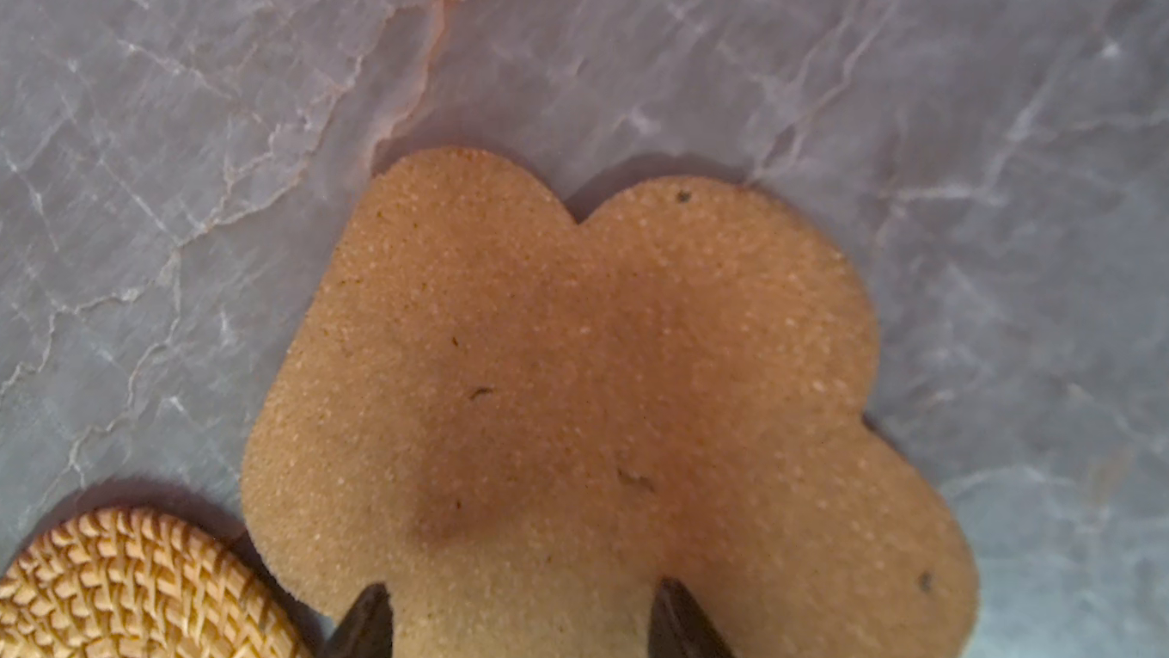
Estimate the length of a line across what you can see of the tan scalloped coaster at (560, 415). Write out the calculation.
True size ≈ 12.4 cm
Edge pixels: (243, 488), (923, 481)
Size in pixels = √((923 - 243)² + (488 - 481)²) = 680 px
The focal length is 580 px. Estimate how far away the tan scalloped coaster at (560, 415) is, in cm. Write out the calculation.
Depth = focal length × true size / size in pixels = 580 × 12.4 / 680 = 10.6 cm
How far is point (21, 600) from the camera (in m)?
0.137
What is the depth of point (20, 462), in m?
0.145
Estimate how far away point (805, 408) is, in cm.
9.3
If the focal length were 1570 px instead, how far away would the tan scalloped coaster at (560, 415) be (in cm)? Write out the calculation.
Depth = focal length × true size / size in pixels = 1570 × 12.4 / 680 = 28.6 cm
